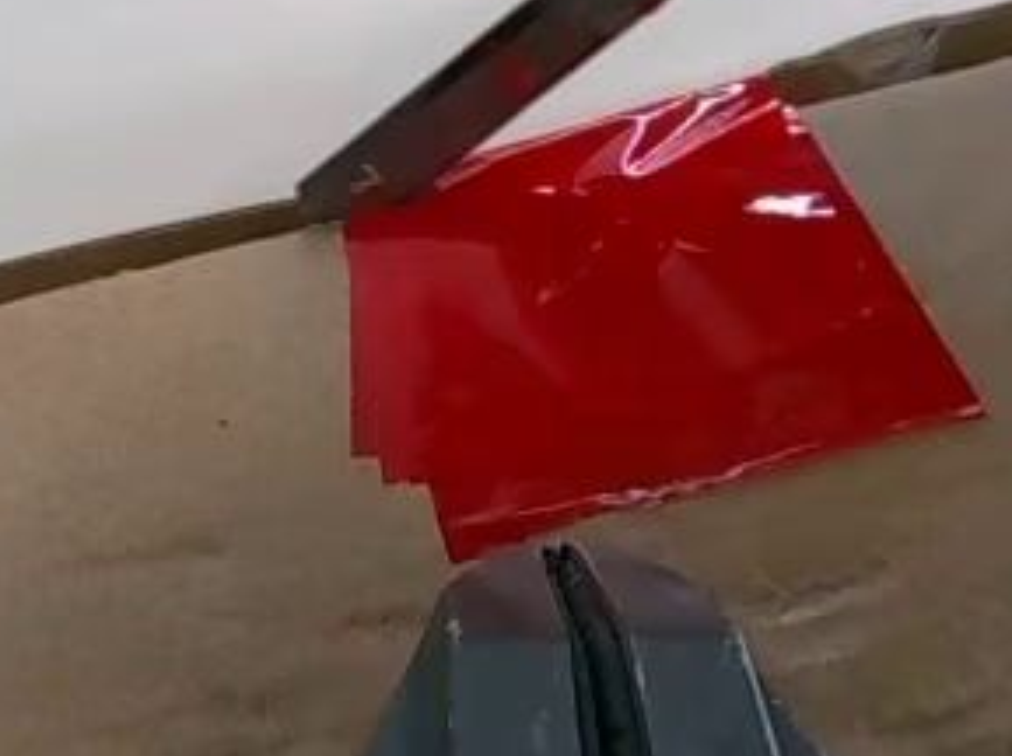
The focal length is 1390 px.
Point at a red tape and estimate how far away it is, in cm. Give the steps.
Pixel: (639, 309)
Edge pixels: (356, 388), (878, 241)
Apparent size = √((878 - 356)² + (388 - 241)²) = 542 px
Real size ≈ 5.1 cm
Distance = focal length × real size / apparent size = 1390 × 5.1 / 542 = 13.1 cm
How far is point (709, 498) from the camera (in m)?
0.113
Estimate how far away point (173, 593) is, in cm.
11.6
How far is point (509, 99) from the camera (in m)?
0.134
